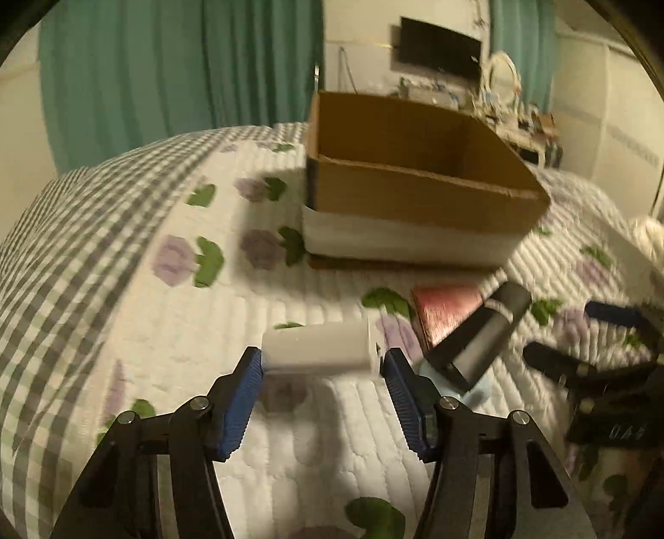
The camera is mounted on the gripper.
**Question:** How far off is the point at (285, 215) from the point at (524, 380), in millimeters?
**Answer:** approx. 278 millimeters

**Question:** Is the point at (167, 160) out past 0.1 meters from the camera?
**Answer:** yes

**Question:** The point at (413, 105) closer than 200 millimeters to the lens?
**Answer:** no

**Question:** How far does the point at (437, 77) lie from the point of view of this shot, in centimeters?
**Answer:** approx. 158.4 centimeters

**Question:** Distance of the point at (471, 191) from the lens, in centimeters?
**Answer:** approx. 16.5 centimeters

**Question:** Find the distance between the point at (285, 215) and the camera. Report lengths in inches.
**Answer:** approx. 10.7 inches

